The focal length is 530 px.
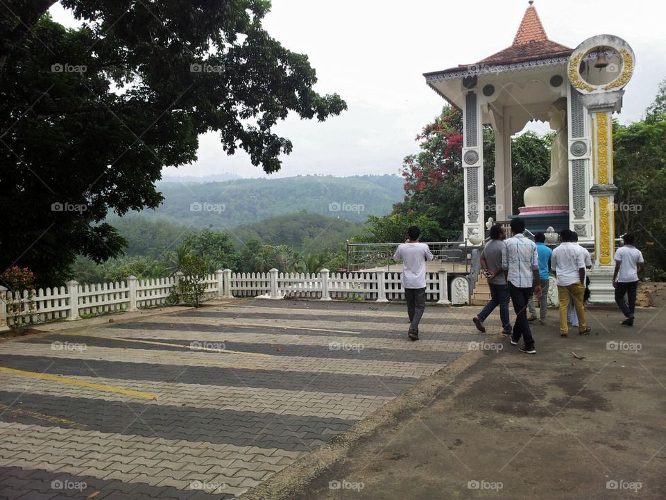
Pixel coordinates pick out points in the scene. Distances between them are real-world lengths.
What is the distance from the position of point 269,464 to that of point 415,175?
28.4m

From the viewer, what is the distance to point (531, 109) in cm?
2153

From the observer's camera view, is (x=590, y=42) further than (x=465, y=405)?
Yes

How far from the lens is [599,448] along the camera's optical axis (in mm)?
4082

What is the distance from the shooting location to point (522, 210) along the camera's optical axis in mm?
18438

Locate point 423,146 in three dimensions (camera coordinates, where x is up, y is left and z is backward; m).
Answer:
(6.03, -5.26, -30.66)

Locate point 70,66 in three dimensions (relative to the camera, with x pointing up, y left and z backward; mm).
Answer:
(4896, 7006, -14070)

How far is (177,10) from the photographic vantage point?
519 inches

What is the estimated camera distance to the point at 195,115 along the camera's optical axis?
57.3 feet

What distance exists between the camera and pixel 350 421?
4.91 metres

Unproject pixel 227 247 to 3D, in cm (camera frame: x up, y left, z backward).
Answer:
(18, 778, -3903)

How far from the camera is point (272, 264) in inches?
1364

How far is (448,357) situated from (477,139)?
38.8 feet

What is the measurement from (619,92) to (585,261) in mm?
6159

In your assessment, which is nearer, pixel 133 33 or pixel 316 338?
pixel 316 338

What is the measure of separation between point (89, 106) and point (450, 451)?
40.3ft

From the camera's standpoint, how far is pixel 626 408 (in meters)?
5.04

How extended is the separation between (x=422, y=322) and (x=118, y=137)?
8.26 m

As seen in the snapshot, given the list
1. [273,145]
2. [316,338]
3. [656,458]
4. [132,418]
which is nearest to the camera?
[656,458]

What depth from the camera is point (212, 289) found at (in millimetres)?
17203

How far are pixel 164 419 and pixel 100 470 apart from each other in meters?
1.19

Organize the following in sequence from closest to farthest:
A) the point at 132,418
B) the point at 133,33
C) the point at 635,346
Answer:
the point at 132,418 → the point at 635,346 → the point at 133,33

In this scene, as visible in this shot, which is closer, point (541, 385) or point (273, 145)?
point (541, 385)
